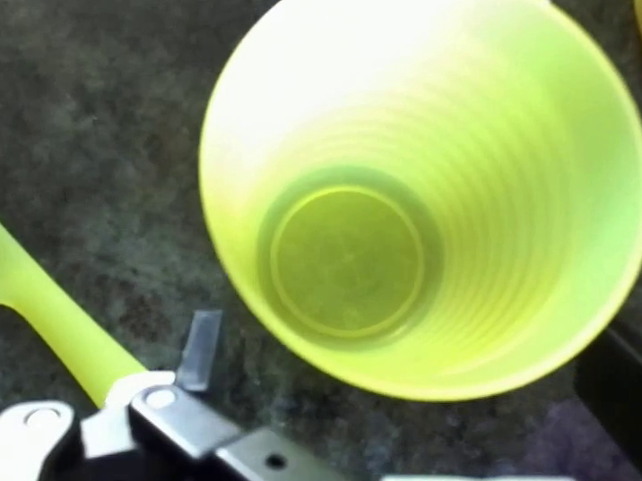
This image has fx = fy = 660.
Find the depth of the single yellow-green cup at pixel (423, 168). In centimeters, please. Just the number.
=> 16.3
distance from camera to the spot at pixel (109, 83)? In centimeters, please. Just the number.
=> 19.5
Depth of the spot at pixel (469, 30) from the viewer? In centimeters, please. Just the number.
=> 12.3
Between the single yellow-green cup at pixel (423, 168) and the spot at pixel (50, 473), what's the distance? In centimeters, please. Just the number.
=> 10.9
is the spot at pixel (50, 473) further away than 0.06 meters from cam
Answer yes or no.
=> yes
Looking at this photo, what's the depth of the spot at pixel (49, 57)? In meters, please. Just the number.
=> 0.194
